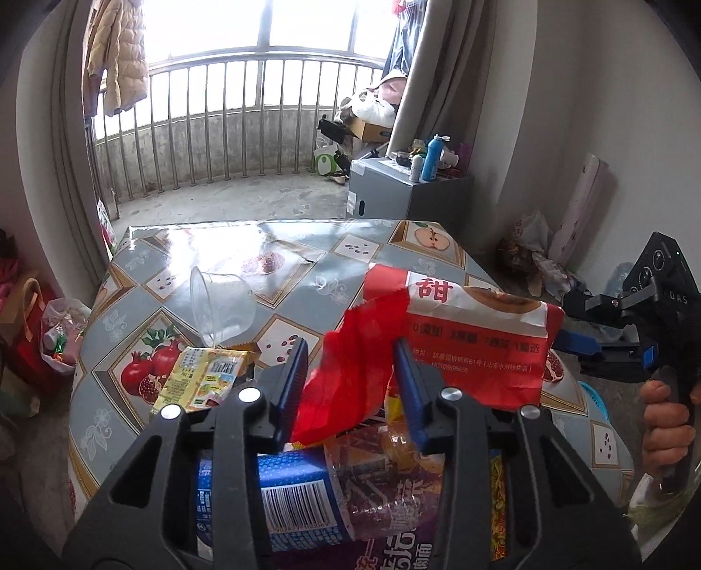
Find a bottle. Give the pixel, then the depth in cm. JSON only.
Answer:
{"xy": [302, 496], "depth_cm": 9.0}

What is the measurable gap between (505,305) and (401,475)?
136mm

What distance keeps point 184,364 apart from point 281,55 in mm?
2190

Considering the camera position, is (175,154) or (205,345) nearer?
(205,345)

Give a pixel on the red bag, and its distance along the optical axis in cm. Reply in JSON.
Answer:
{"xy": [473, 342], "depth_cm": 15.8}

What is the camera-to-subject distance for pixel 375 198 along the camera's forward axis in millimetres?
1114

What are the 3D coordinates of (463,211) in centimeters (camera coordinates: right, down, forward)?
(61.2, -38.0, 136.3)

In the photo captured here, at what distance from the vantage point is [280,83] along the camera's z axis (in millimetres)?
1623

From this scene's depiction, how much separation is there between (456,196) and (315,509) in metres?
1.344

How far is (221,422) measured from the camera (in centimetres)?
6.0

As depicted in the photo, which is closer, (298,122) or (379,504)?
(379,504)

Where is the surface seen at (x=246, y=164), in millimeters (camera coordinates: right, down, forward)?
(-881, -959, 1959)

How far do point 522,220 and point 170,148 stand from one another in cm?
255.4

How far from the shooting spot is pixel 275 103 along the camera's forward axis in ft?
5.652

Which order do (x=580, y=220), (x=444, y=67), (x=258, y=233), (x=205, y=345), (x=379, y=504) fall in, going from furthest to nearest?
(x=580, y=220) > (x=444, y=67) > (x=258, y=233) > (x=205, y=345) > (x=379, y=504)

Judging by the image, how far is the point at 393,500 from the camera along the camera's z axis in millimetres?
128

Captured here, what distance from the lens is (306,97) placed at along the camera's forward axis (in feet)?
5.843

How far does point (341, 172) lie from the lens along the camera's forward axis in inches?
78.85

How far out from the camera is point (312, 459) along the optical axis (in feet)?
0.358

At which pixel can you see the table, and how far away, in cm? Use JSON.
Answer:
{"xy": [145, 263], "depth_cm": 33.9}
